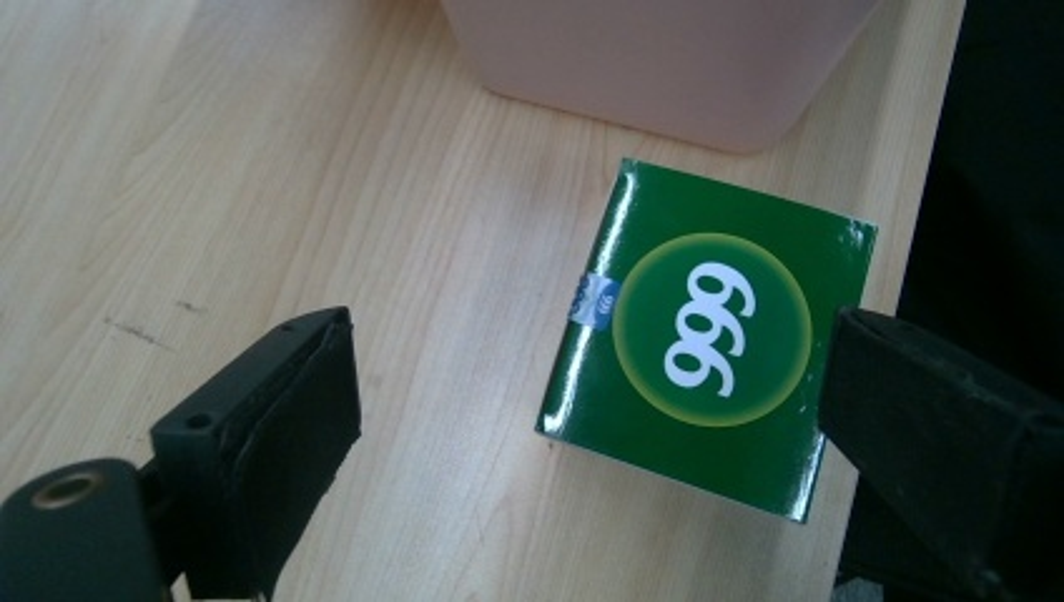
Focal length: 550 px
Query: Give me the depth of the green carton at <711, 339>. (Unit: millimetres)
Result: 149 millimetres
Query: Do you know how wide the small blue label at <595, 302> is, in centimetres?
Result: 1.1 centimetres
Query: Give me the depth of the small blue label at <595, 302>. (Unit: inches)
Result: 6.1 inches
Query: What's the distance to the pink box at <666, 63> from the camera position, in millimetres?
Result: 193 millimetres
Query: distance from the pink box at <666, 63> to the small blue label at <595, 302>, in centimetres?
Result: 9.8 centimetres
